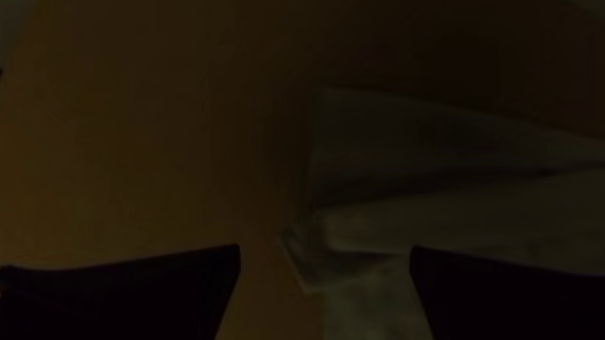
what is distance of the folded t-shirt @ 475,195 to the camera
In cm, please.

18.3 cm.

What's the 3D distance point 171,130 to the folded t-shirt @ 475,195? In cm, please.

19.3 cm.

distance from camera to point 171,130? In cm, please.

18.5 cm.

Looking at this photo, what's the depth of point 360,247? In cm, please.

16.9 cm.

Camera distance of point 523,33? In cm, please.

23.8 cm.

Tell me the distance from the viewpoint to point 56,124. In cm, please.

17.9 cm.

